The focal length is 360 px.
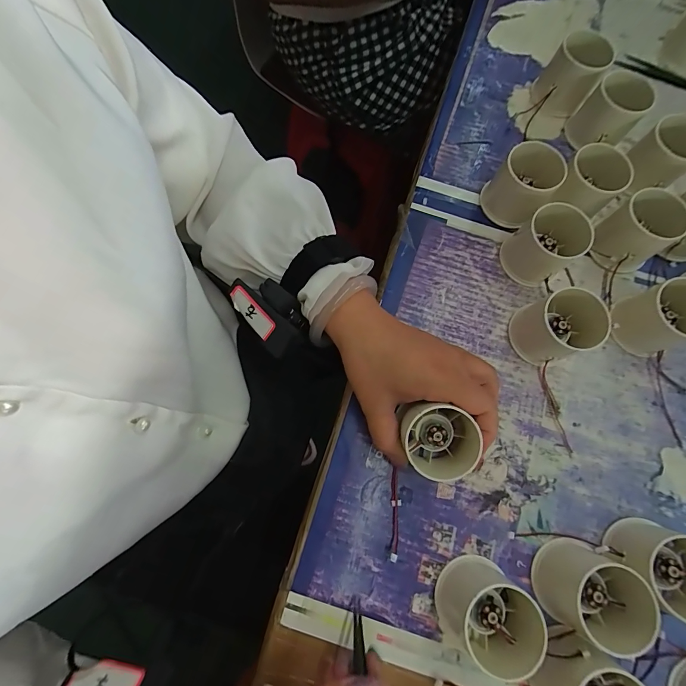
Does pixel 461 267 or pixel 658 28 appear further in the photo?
pixel 658 28

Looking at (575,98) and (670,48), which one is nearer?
(575,98)

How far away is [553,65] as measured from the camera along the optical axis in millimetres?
357

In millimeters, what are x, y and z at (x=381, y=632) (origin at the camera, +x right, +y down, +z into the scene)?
(27, 206, 256)

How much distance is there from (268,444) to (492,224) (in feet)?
0.979

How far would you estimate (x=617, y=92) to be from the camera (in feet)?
1.165

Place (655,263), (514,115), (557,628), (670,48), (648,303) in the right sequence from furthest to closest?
(670,48), (514,115), (655,263), (648,303), (557,628)

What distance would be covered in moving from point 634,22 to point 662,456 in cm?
51.7

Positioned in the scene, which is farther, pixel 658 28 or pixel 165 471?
pixel 658 28

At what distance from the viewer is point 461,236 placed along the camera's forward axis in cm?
33.9

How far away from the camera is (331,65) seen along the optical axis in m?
0.545

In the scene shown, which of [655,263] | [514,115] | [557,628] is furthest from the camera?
[514,115]

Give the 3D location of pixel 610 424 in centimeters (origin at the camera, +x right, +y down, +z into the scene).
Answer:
(22.3, 6.8, 30.1)

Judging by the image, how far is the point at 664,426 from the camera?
11.84 inches

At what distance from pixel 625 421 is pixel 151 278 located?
37.2 cm

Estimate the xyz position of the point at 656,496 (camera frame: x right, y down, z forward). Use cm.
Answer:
(24.8, 12.1, 28.6)

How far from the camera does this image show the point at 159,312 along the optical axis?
0.694ft

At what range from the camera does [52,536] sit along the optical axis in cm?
17.7

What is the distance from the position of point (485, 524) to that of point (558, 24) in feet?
1.830

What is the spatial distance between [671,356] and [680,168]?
0.553 feet

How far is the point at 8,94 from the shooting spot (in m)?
0.150

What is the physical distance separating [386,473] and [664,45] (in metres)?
0.571

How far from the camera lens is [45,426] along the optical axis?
0.176m
